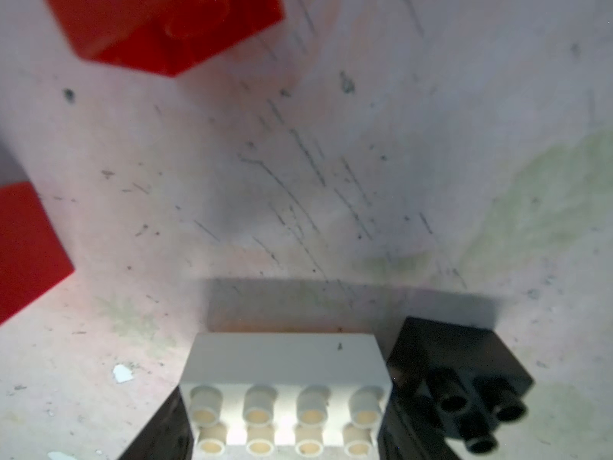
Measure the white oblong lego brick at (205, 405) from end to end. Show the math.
True span ~ 1.1 cm
Edge pixels: (202, 427), (208, 386)
Span in pixels = sqrt((208 - 202)**2 + (427 - 386)**2) = 41 px
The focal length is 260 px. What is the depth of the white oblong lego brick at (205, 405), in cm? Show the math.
Distance from the camera = focal length * true span / span in pixels = 260 * 1.1 / 41 = 7.0 cm
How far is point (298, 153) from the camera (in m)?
0.073
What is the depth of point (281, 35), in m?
0.062
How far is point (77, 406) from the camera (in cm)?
13.4
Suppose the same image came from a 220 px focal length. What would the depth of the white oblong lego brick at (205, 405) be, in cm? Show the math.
Distance from the camera = focal length * true span / span in pixels = 220 * 1.1 / 41 = 5.9 cm
